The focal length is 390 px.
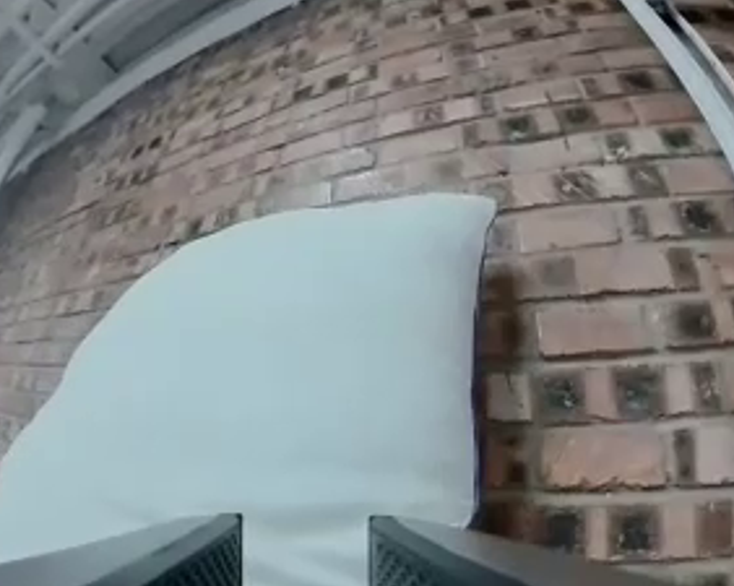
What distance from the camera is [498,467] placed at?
0.337 metres

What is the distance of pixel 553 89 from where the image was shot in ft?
1.753

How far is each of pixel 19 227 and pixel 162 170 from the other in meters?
0.932

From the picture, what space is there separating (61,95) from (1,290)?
1.243m

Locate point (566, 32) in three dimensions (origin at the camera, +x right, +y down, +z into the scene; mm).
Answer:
(347, -438, 588)

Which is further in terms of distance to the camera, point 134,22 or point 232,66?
point 134,22

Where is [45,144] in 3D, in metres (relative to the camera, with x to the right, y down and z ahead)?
(-1.645, -0.828, 1.589)

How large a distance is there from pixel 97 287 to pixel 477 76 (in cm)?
82.9

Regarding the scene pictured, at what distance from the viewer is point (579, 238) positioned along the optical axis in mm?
418

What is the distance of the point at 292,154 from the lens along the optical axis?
2.181 feet

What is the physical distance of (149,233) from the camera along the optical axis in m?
0.726

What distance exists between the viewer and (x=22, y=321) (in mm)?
806

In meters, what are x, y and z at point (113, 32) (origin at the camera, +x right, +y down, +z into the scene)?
(-1.259, -1.407, 1.596)

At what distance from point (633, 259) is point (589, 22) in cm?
48.4

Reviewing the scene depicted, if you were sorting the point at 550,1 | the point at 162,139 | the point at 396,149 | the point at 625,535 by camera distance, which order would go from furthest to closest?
the point at 162,139, the point at 550,1, the point at 396,149, the point at 625,535

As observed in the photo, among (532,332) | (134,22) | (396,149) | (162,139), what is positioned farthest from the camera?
(134,22)

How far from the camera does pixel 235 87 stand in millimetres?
901

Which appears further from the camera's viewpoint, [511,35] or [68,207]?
[68,207]

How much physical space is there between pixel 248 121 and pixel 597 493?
33.64 inches

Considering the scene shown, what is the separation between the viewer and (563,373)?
358mm

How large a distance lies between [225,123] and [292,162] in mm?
306

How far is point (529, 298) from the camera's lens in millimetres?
405
